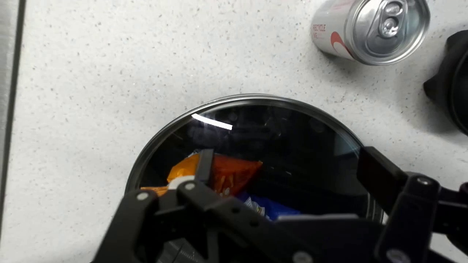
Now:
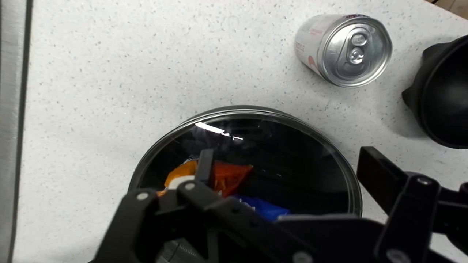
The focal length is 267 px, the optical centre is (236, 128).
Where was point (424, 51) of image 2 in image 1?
[448, 38]
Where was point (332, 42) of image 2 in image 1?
[363, 12]
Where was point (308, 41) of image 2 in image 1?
[331, 18]
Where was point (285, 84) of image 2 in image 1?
[299, 73]
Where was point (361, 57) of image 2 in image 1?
[395, 30]
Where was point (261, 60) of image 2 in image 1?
[274, 46]
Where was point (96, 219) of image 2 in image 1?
[90, 221]
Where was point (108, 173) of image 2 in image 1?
[104, 169]
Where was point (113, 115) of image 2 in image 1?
[112, 105]
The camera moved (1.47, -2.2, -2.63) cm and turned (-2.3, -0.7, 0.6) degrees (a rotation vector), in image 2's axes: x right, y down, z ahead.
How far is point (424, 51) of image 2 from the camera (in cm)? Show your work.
Same point in image 1: (448, 38)
Lens distortion: small
With the camera's turn undone = (448, 38) rotated by (2.3, 0.7, -0.6) degrees = (456, 23)
Parallax in x = 456 - 424 = 32 px
Pixels from centre = 456 - 236 = 220 px
Depth = (focal length * move right - pixels from centre * move ahead) / parallax = (267 * 1.47 - 220 * (-2.63)) / 32 = (392.49 - (-578.6)) / 32 = 971.09 / 32 = 30.3 cm
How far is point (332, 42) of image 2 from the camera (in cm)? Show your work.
Same point in image 1: (363, 12)
Lens distortion: small
With the camera's turn undone = (363, 12) rotated by (2.3, 0.7, -0.6) degrees = (368, -3)
Parallax in y = -3 - 42 = -45 px
Pixels from centre = -3 - 128 = -131 px
Depth = (focal length * move down - pixels from centre * move ahead) / parallax = (267 * (-2.2) - (-131) * (-2.63)) / (-45) = (-587.4 - 344.53) / (-45) = -931.93 / (-45) = 20.7 cm
